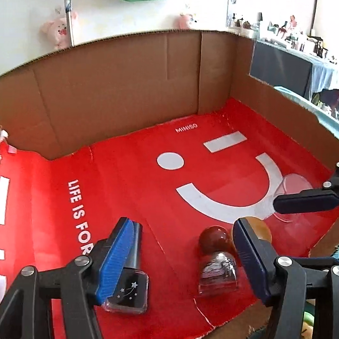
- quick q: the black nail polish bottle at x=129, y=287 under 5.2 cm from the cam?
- no
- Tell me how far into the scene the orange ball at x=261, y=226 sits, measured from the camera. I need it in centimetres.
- roughly 15.1 cm
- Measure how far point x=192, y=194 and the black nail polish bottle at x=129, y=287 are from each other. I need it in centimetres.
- roughly 11.0 cm
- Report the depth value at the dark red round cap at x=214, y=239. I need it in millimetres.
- roughly 139 mm
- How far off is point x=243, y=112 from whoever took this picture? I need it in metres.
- roughly 0.289 m
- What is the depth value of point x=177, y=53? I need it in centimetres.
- roughly 22.3 cm
